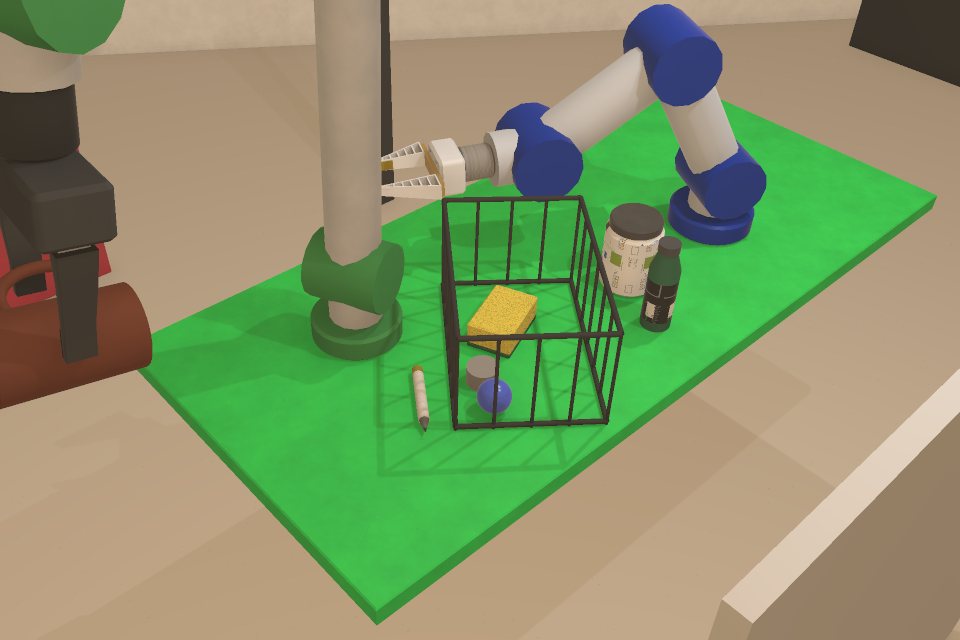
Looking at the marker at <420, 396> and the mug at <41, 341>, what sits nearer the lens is the mug.
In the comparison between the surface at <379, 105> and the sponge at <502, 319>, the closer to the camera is the surface at <379, 105>.
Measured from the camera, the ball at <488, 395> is 1161 mm away.
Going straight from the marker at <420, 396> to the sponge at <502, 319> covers 163 mm.
